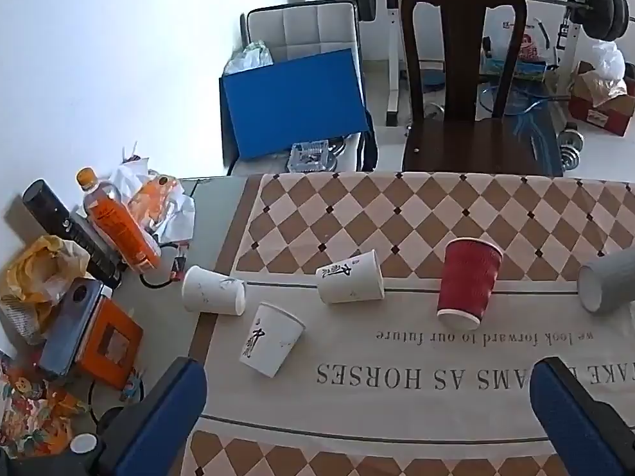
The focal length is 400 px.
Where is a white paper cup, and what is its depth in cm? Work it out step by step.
Pixel: (350, 276)
Endpoints: (318, 291), (381, 273)
Size in the image = sqrt((381 - 318)^2 + (291 - 273)^2) = 66 px
True size ≈ 9.2 cm
Distance = focal length * true size / size in the image = 400 * 9.2 / 66 = 55.8 cm
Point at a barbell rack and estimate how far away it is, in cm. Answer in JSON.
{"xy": [582, 1], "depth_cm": 154.2}
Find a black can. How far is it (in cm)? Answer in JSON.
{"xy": [70, 227], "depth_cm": 50.9}
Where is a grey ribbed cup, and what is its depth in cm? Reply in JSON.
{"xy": [614, 279], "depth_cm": 48.6}
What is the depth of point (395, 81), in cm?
215.5
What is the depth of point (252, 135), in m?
1.20
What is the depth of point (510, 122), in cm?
173.4
